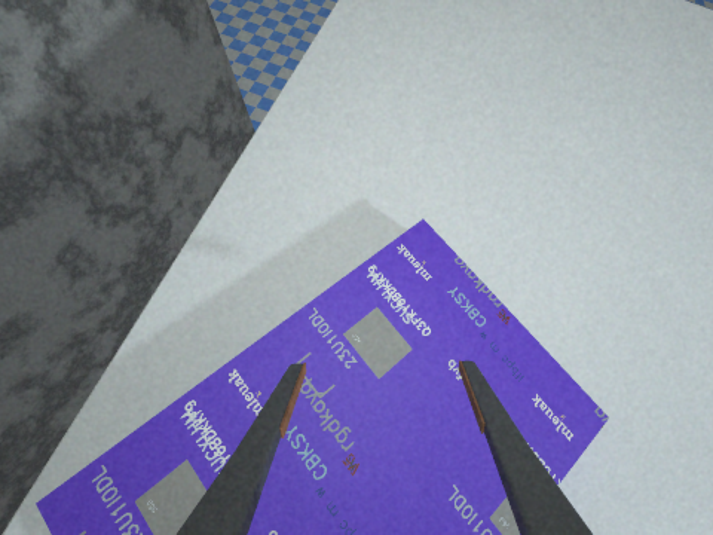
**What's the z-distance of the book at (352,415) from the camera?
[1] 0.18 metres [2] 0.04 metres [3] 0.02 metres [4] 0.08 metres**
1

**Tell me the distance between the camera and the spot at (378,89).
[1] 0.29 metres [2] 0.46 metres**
1

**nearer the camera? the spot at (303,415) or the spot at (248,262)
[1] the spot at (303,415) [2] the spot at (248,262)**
1

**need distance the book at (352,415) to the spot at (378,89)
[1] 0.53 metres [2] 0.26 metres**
2

